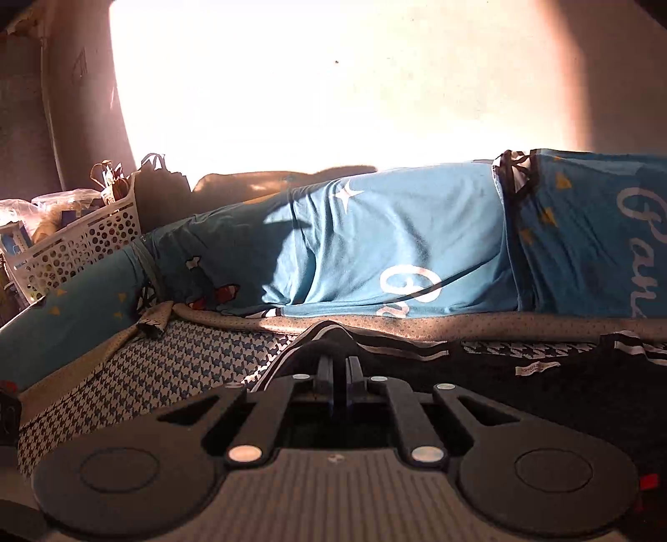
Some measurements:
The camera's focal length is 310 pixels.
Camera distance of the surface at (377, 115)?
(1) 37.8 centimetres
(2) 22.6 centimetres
1
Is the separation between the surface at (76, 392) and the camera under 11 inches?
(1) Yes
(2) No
2
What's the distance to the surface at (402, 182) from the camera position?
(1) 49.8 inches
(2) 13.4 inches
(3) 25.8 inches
2
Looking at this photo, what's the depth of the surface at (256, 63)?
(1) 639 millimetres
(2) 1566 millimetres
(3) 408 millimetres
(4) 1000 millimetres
3
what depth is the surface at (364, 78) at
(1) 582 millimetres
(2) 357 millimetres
2
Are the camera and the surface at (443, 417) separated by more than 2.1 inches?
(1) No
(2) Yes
2
